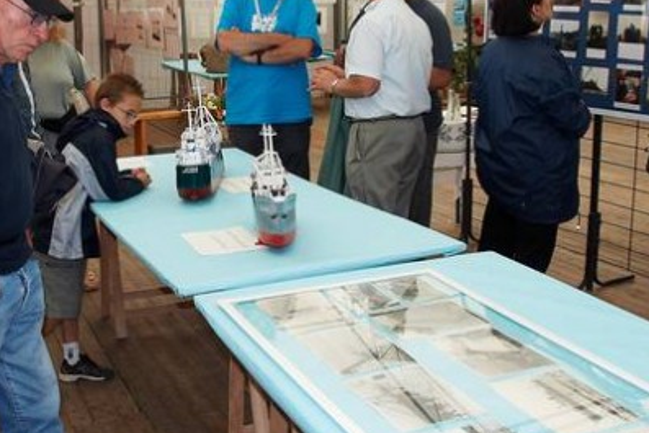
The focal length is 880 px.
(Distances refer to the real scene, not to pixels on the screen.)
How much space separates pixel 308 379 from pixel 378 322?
0.31 m

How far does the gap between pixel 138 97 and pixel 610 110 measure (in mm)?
1974

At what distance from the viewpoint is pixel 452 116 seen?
198 inches

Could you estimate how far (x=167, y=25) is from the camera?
5904 millimetres

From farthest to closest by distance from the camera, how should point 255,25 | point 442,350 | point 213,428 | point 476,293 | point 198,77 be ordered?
1. point 198,77
2. point 255,25
3. point 213,428
4. point 476,293
5. point 442,350

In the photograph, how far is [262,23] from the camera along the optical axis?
3.74 m

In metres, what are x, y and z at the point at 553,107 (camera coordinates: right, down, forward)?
(0.78, -0.37, 3.02)

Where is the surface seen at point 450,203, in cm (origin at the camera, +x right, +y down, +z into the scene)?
(87, -9, 614)

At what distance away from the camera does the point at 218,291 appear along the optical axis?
2.00 m

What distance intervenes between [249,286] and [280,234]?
0.87ft

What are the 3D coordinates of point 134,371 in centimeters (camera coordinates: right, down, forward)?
(-73, 60, 337)

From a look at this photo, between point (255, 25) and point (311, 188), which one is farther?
point (255, 25)

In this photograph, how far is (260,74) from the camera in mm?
3728

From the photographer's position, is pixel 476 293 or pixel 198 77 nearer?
pixel 476 293

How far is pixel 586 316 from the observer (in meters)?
1.80

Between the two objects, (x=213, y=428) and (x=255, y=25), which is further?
(x=255, y=25)

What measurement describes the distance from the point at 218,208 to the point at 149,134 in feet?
23.3

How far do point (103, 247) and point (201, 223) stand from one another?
1.16m

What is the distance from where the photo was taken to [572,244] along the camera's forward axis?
201 inches

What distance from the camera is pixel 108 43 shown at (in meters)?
8.16

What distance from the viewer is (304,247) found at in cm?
233

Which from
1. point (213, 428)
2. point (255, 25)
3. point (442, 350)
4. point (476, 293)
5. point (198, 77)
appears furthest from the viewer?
point (198, 77)

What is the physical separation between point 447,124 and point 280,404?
365 centimetres
